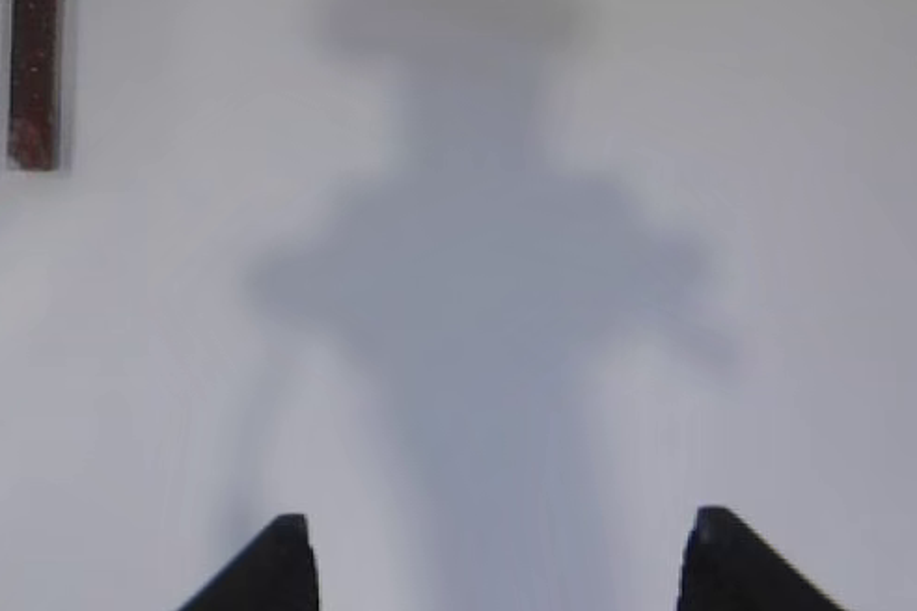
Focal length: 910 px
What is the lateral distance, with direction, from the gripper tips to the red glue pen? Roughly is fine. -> 157 mm left, approximately.
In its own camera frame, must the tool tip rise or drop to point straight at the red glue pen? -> Up.
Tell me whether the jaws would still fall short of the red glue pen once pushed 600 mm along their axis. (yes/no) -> no
